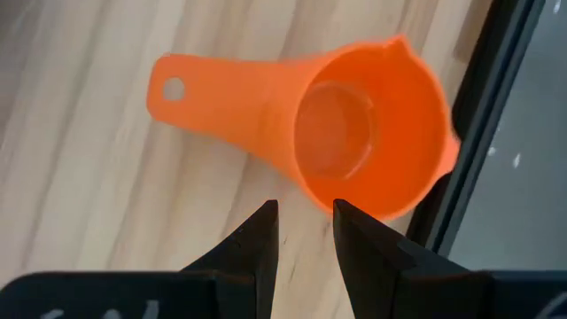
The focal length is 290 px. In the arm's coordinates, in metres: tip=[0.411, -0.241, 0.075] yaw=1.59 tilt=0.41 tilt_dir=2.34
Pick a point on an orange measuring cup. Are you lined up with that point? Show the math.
Orange measuring cup: pixel (354, 133)
Where the gripper would land: (263, 181)
Offset right in the picture ≈ 0.056 m
Offset up in the picture ≈ 0.029 m
Picture right, in the arm's axes = (cos(yaw), sin(yaw)) = (cos(1.59), sin(1.59)) = (-0.019, 1.000)
Picture up, in the arm's axes = (-sin(yaw), cos(yaw)) = (-1.000, -0.019)
Move = offset right × picture right + offset up × picture up = 0.056 × (-0.019, 1.000) + 0.029 × (-1.000, -0.019) = (-0.030, 0.055) m
Goal = tip + move = (0.411, -0.241) + (-0.030, 0.055) = (0.381, -0.186) m
Length of the move = √((-0.030)² + 0.055²) = 0.063 m
Lined up (within 0.02 m)? 0.063 ≥ 0.02, so no
